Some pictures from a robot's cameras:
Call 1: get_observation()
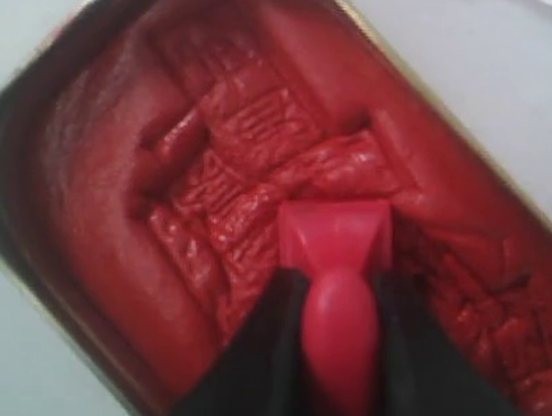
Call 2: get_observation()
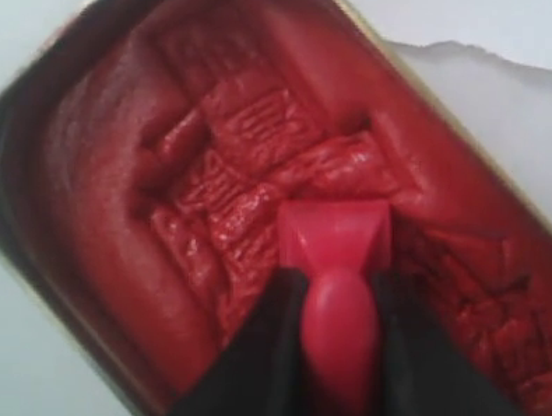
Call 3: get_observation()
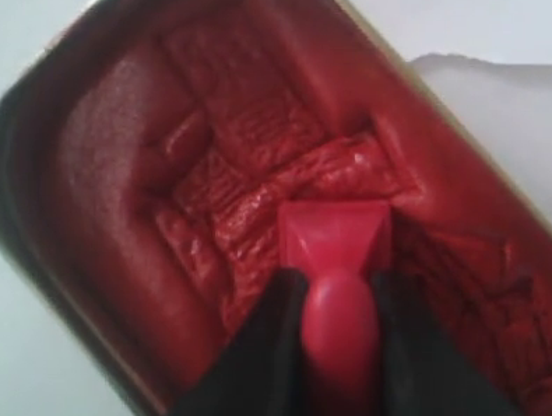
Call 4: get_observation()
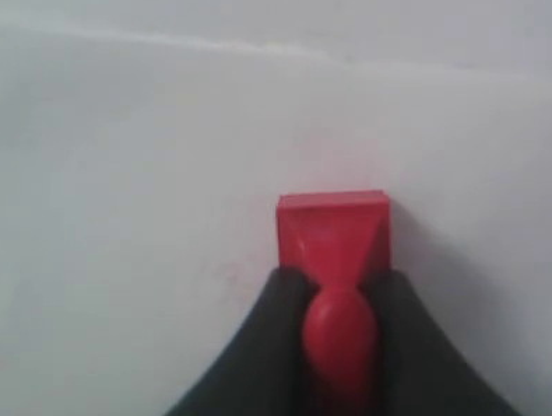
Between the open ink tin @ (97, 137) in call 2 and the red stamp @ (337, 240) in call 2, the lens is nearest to the red stamp.
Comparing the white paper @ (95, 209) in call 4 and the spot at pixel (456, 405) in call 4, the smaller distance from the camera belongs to the spot at pixel (456, 405) in call 4.
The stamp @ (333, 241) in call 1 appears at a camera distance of 4 inches.
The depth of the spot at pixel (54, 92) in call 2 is 5 inches.
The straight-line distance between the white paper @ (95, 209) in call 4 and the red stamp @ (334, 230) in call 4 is 2 inches.
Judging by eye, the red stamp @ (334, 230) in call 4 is 4 inches from the camera.
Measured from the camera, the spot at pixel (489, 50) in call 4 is 5 inches away.
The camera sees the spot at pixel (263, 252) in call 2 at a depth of 5 inches.
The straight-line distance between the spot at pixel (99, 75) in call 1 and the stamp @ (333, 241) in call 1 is 2 inches.
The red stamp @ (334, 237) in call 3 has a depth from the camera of 4 inches.
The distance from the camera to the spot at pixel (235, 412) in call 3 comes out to 3 inches.
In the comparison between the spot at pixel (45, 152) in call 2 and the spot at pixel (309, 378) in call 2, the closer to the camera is the spot at pixel (309, 378) in call 2.
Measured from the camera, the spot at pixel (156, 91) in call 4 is 5 inches away.
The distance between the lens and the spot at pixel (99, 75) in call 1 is 5 inches.
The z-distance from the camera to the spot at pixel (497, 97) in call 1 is 7 inches.
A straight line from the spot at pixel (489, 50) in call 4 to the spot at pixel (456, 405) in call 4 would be 3 inches long.
